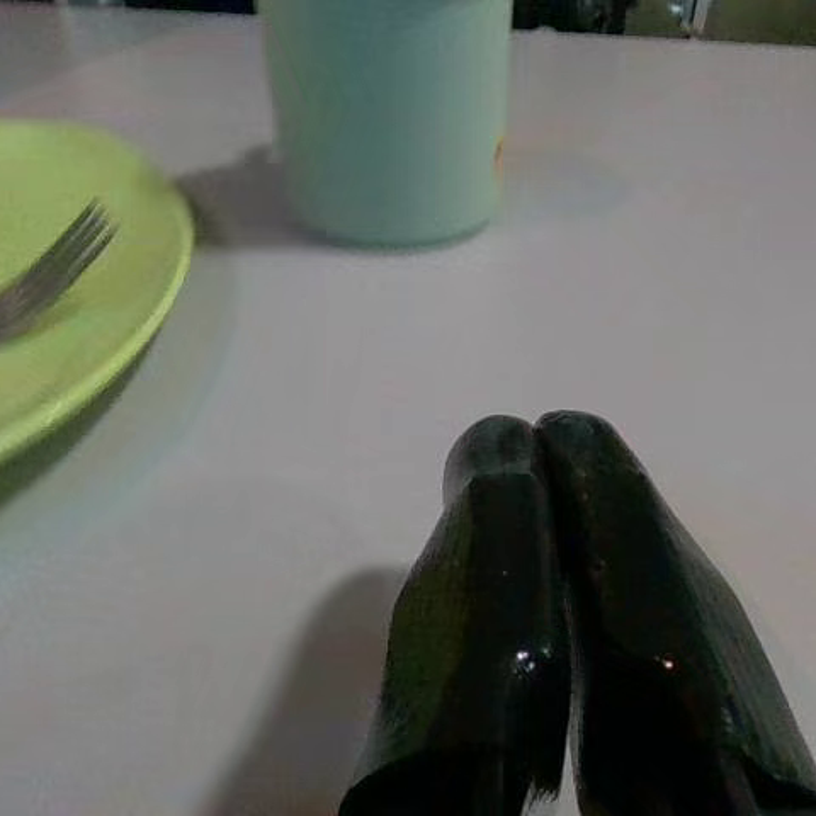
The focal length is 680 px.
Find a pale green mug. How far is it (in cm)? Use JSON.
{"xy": [390, 89], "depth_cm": 20.0}
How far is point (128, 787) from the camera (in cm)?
9.7
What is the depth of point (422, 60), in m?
0.197
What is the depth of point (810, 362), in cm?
19.2
